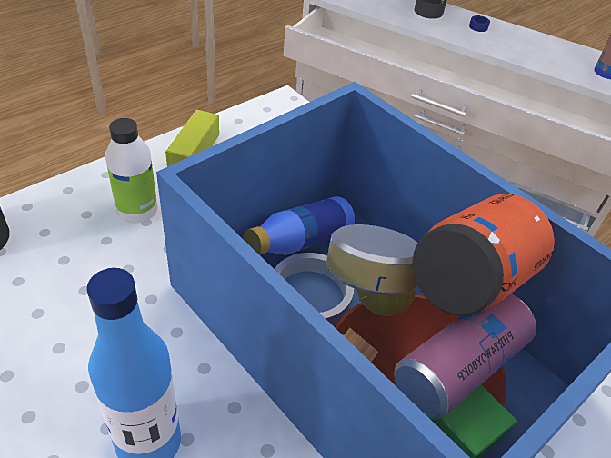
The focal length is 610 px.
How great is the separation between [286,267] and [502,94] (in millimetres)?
1060

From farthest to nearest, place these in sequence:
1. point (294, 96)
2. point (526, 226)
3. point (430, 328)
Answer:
point (294, 96) → point (430, 328) → point (526, 226)

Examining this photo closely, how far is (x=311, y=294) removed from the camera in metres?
0.683

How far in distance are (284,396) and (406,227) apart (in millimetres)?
258

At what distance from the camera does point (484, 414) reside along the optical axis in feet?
1.674

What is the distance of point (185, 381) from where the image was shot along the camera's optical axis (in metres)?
0.599

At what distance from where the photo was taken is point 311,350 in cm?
47.4

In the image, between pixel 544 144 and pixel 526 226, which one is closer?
pixel 526 226

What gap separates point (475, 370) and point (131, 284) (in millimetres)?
274

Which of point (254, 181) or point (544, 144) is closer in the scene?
point (254, 181)

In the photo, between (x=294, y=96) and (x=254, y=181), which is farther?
(x=294, y=96)

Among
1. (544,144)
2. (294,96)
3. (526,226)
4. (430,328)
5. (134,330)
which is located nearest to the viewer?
(134,330)

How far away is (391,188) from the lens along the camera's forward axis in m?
0.703

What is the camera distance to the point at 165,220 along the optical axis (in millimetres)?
595

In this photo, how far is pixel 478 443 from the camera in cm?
48.3

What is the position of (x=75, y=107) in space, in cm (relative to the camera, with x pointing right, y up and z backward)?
(-78.9, 41.7, -205.9)

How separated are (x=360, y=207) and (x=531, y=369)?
271 millimetres

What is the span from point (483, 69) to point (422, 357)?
48.37 inches

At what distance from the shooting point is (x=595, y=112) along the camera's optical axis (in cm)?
146.6

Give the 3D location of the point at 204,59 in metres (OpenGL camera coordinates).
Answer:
(-0.392, 0.656, -2.331)

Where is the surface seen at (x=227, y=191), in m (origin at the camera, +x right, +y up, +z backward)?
(-0.081, 0.039, -0.627)

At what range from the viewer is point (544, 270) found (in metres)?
0.587

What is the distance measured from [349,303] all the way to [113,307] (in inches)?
12.57
